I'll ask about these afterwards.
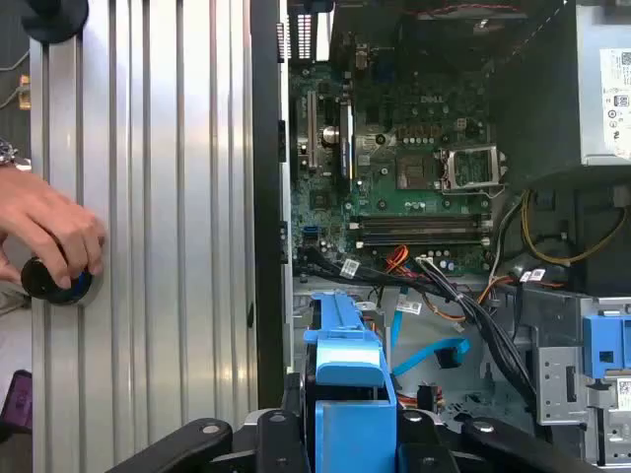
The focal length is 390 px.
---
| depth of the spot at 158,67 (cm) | 46.5 |
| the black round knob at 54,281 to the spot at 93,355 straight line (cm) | 11.3 |
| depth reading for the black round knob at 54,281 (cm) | 39.7 |
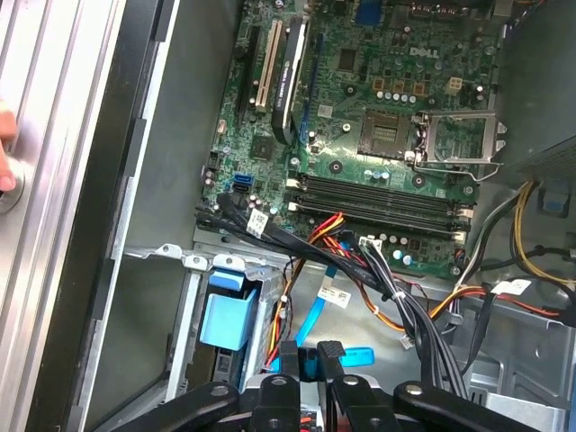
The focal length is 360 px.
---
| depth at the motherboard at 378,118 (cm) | 32.9 |
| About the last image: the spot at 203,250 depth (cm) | 34.7 |
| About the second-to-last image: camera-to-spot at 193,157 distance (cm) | 46.4 |
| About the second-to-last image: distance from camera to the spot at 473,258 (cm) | 45.0 |
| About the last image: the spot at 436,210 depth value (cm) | 31.0 |
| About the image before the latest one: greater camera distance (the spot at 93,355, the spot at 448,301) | spot at 93,355 |
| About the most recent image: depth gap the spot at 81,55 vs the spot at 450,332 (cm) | 11.2 |
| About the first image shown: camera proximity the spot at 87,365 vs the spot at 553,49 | spot at 553,49 |
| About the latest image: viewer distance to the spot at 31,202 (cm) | 38.5 |
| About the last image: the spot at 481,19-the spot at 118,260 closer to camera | spot at 118,260 |
